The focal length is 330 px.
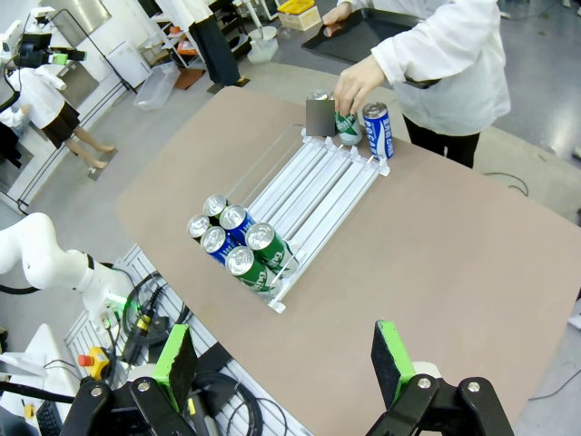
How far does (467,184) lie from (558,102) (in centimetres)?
188.7

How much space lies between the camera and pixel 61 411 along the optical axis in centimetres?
74.3

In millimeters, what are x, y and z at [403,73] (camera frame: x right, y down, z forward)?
(212, -288, 552)

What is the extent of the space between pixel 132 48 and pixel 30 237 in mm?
3541

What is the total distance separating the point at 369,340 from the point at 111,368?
76.4cm

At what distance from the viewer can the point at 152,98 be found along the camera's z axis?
2.85 m

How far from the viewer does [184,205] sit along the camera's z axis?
860 mm

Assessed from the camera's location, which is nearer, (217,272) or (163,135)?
(217,272)

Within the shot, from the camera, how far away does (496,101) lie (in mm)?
739

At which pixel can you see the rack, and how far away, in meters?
(313,186), 0.732 meters

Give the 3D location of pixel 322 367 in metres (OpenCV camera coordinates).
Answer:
(0.055, 0.247, 0.540)

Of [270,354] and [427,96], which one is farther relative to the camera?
[427,96]

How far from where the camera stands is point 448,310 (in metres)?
0.51

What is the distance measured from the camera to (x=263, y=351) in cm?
59.1

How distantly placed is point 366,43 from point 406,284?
596 mm

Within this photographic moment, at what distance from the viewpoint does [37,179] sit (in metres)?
3.26

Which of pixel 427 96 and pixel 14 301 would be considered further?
pixel 14 301

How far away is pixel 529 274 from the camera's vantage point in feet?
1.58
